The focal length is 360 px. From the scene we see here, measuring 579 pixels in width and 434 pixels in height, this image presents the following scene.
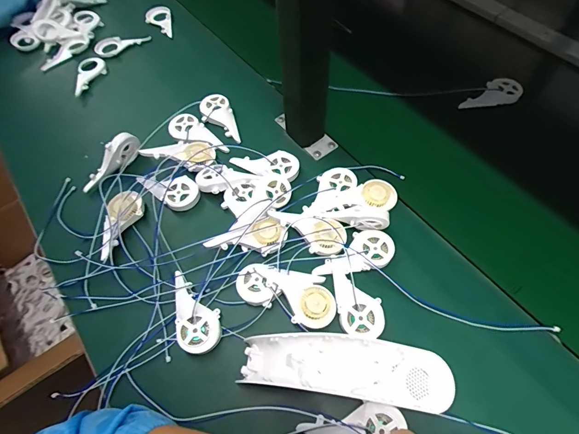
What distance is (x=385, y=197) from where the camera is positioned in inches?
17.16

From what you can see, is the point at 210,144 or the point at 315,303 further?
the point at 210,144

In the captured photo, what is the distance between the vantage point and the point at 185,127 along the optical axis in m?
0.510

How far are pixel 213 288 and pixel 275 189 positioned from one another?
13.8 cm

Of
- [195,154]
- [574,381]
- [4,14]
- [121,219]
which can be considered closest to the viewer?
[574,381]

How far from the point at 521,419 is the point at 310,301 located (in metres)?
0.221

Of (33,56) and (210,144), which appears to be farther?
(33,56)

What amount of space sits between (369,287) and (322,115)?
0.233 meters

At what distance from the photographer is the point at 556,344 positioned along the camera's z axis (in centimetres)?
36.5

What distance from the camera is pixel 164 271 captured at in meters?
0.402

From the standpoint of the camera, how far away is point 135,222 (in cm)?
44.3

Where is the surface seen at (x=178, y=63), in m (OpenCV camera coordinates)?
(-0.224, -0.312, 0.720)

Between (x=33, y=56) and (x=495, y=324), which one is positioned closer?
(x=495, y=324)

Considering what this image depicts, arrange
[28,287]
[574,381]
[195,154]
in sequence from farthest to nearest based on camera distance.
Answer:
[28,287], [195,154], [574,381]

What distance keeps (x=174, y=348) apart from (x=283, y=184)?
0.224 m

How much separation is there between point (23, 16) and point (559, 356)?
101.4 cm

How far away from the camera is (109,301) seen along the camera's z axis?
398 mm

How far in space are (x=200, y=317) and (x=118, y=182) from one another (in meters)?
0.211

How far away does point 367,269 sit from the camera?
1.302ft

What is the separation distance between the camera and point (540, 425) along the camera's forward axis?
0.326 metres

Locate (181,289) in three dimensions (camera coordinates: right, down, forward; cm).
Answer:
(-12.0, 8.0, 39.4)

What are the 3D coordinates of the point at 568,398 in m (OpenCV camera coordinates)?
(0.266, 0.174, 0.340)

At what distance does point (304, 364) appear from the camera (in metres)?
0.325
